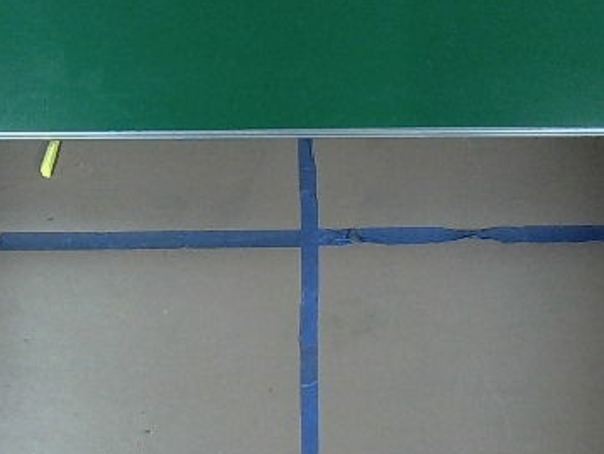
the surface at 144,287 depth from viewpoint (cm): 44.4
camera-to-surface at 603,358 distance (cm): 47.5
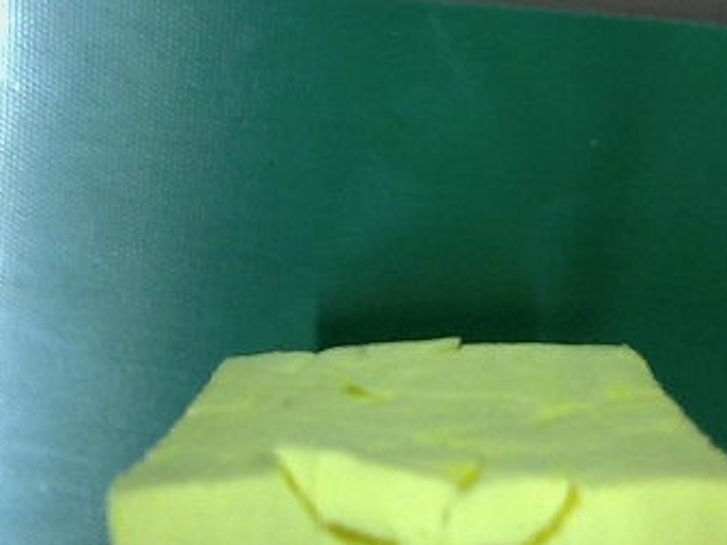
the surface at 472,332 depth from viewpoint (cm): 17.0
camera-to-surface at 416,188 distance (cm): 16.8
